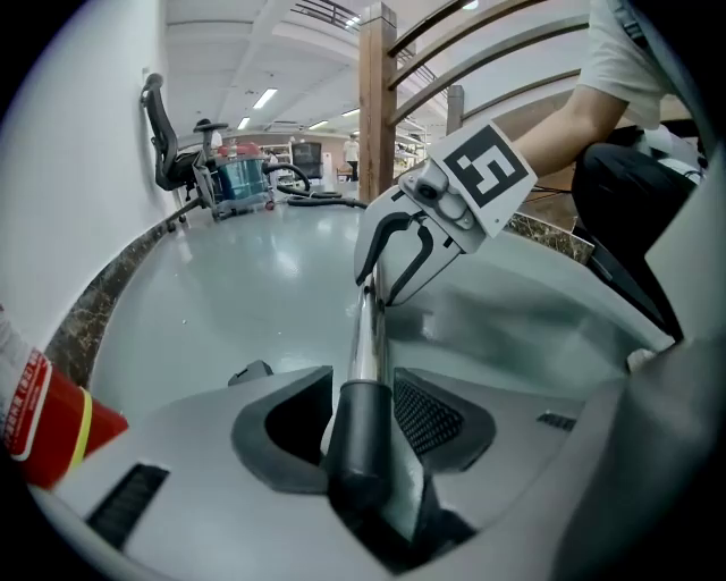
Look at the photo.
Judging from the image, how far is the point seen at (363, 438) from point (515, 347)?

23.8 cm

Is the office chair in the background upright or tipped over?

Upright

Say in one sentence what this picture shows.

A wide-angle view from a gripper shows a rod with a black handle end held in front of it, with a second gripper at the rod's other end and a large indoor room behind.

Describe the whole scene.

A grey gripper in the foreground is at the black end of a shiny metal rod, while another gripper with a black-and-white square marker is at the rod's far end. A person in a light short-sleeved top and dark trousers is crouched on the right beside a wooden railing, and part of a red container shows on the left. Behind them, a smooth grey-green floor leads to an office chair, a hose and other equipment under ceiling lights.

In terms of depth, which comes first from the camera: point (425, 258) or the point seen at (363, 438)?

the point seen at (363, 438)

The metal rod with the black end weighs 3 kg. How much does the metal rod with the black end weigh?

3 kg

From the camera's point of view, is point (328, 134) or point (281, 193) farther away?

point (328, 134)

